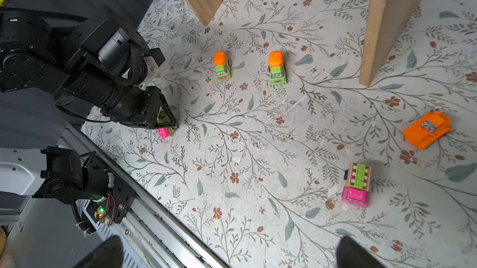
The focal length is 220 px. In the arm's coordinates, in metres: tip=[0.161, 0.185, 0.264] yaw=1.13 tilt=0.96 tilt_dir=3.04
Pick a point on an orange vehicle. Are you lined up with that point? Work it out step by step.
Orange vehicle: at (427, 130)
Where the gripper would land, going straight down: (307, 231)
Error right in the picture ~ 0.160 m
Error up in the picture ~ 0.105 m
Picture right, in the arm's axes = (cos(yaw), sin(yaw)) = (cos(1.13), sin(1.13)) = (0.427, 0.904)
Picture up, in the arm's axes = (-sin(yaw), cos(yaw)) = (-0.904, 0.427)
Move = error right * picture right + error up * picture up = 0.160 * (0.427, 0.904) + 0.105 * (-0.904, 0.427) = (-0.027, 0.189) m
Target = tip + move = (0.161, 0.185) + (-0.027, 0.189) = (0.134, 0.374) m
Distance to move = sqrt((-0.027)**2 + 0.189**2) = 0.191 m
Lined up (within 0.02 m)? 0.191 >= 0.02, so no
